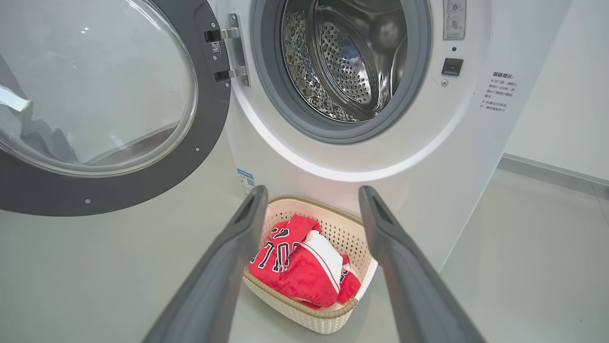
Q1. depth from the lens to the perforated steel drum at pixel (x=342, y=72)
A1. 69.5cm.

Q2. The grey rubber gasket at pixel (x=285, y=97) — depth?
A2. 47.3cm.

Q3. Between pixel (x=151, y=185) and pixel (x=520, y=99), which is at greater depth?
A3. Pixel (x=151, y=185).

